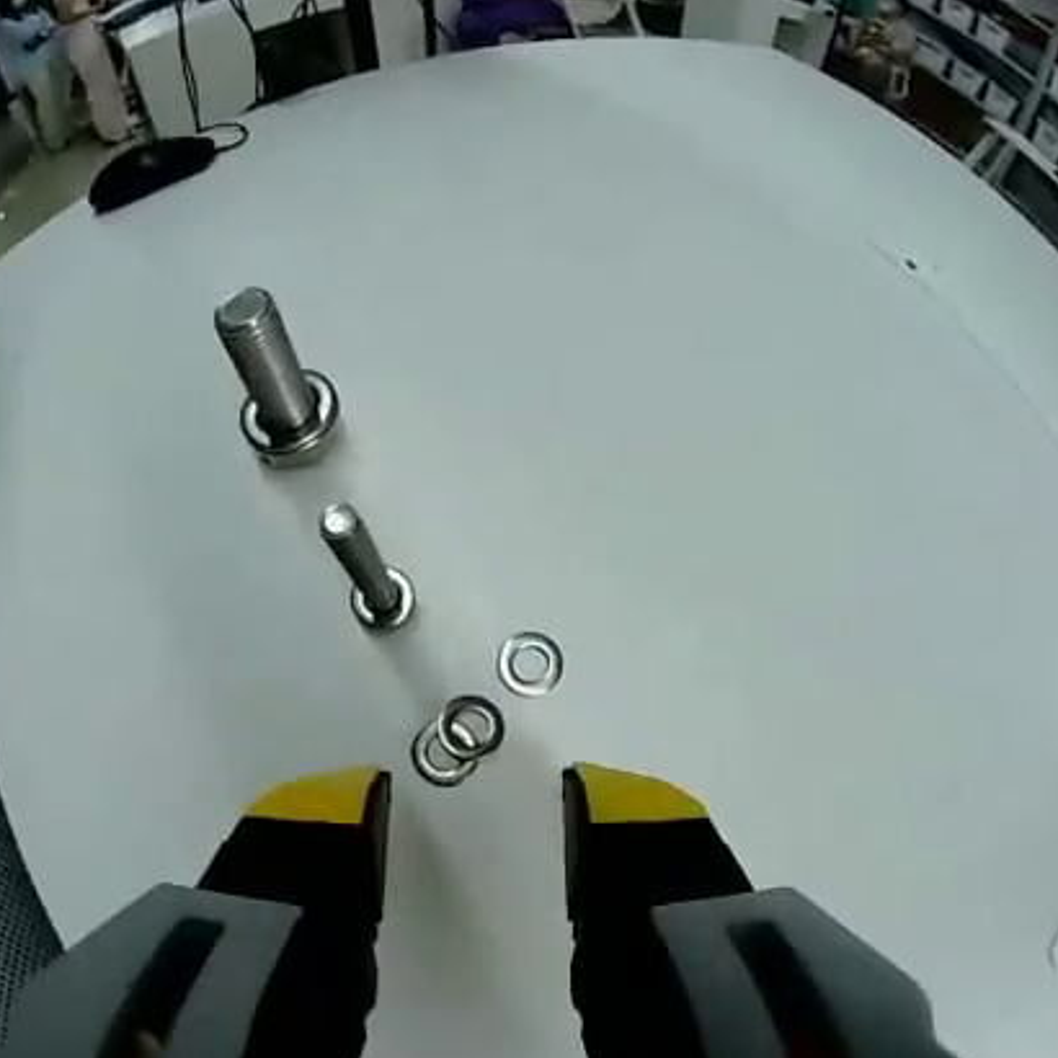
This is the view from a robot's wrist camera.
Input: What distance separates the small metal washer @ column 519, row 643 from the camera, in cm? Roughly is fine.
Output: 16 cm or so.
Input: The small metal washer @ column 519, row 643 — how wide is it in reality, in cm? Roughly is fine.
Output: My estimate is 2 cm.
